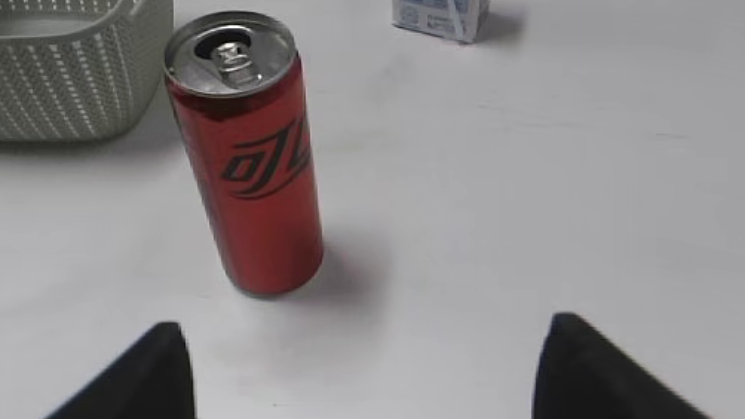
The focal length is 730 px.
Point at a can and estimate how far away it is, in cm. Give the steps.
Position in the image: (233, 63)
Edges: (193, 168), (309, 135)
Span in the image = √((309 - 193)² + (168 - 135)²) = 121 px
Real span ≈ 5.2 cm
Depth = focal length · real span / span in the image = 730 · 5.2 / 121 = 31.4 cm
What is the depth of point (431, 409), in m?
0.340
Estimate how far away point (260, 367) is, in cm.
35.8
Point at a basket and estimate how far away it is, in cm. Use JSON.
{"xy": [36, 0], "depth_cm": 54.8}
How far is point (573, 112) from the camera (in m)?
0.462
